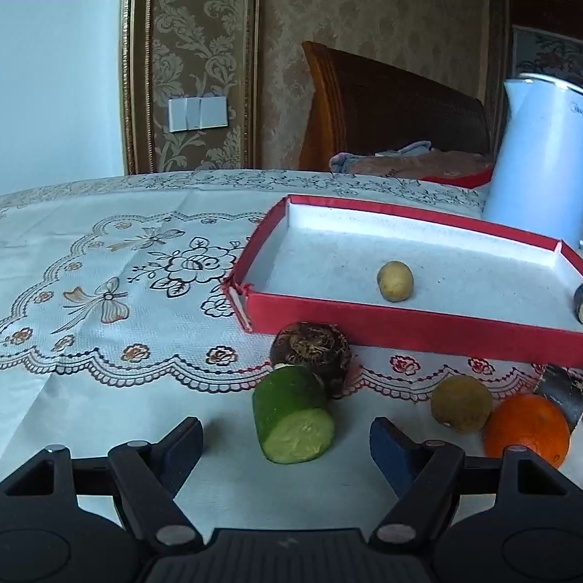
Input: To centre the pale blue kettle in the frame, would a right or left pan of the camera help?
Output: right
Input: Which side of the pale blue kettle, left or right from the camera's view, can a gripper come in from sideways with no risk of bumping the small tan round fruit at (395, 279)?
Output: right
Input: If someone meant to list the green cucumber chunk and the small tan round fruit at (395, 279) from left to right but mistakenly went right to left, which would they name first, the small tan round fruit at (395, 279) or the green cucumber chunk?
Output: the small tan round fruit
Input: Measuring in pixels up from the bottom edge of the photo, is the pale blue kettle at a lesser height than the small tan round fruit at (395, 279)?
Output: no
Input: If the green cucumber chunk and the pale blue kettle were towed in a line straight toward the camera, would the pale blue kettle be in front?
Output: no
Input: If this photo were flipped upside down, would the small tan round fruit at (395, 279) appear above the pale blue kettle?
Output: yes
